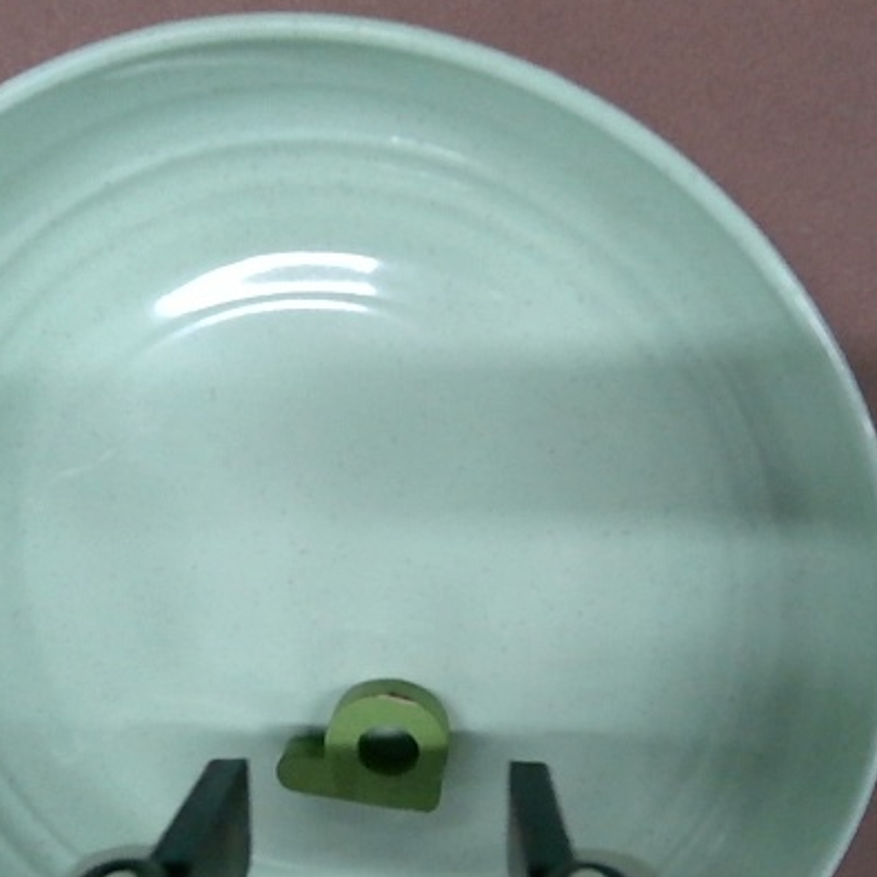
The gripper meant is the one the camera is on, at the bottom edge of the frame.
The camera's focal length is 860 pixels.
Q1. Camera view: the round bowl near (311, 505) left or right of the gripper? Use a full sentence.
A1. Compared with the jaws, the round bowl near (311, 505) is off to the left.

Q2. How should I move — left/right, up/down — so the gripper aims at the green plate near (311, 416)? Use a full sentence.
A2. The alignment correction needed for the green plate near (311, 416) in the gripper frame is 11 millimetres left and 80 millimetres up.

